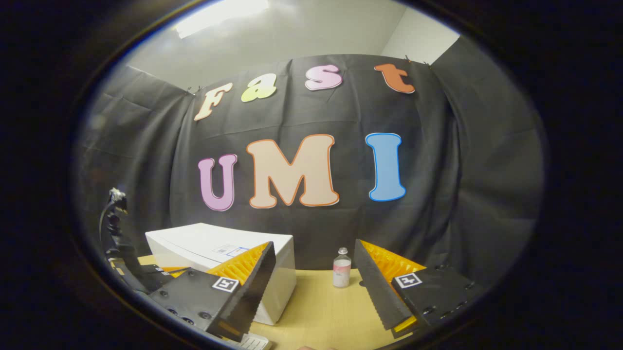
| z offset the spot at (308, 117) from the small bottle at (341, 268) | 0.20 meters |
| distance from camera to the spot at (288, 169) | 0.60 meters |
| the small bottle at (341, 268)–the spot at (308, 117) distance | 0.66 meters |
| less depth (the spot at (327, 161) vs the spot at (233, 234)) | the spot at (233, 234) |
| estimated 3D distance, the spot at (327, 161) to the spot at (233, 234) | 0.44 meters |
